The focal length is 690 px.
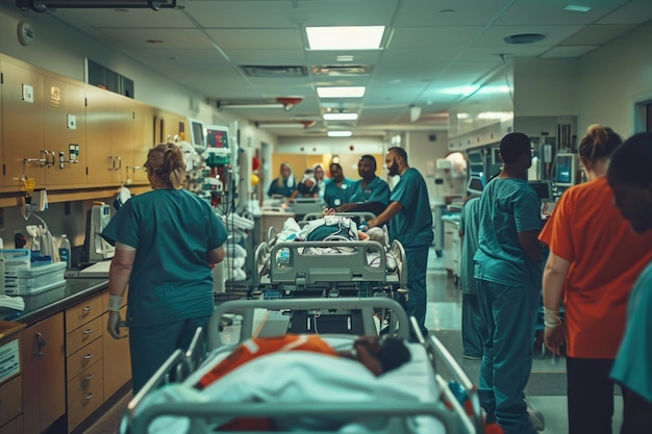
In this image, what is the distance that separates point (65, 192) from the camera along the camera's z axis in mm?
4277

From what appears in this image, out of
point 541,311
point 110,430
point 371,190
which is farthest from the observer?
point 371,190

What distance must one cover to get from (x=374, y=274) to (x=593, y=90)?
152 inches

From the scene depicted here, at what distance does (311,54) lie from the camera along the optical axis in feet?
20.7

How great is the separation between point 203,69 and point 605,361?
18.3 feet

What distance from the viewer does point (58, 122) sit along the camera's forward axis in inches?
158

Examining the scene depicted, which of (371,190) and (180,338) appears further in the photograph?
(371,190)

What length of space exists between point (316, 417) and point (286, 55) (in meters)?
5.26

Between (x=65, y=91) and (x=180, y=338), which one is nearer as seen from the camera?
(x=180, y=338)

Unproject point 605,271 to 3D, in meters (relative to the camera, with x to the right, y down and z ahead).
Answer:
(0.93, 0.18, 2.29)

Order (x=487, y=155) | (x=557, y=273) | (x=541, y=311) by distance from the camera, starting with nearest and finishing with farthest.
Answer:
1. (x=557, y=273)
2. (x=541, y=311)
3. (x=487, y=155)

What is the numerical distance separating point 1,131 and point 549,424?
3.17 m

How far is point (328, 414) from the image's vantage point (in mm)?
1390

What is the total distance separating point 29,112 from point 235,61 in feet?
10.5

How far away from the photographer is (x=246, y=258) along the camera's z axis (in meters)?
8.40

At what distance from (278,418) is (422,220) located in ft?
13.0

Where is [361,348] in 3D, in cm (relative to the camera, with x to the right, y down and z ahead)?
(9, 31, 165)

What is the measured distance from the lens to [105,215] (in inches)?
189

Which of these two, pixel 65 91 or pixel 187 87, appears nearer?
pixel 65 91

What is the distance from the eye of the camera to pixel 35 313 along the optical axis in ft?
10.3

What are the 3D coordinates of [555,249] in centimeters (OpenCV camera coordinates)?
(81, 11, 243)

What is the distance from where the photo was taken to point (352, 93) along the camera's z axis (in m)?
9.18

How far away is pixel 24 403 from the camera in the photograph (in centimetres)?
304
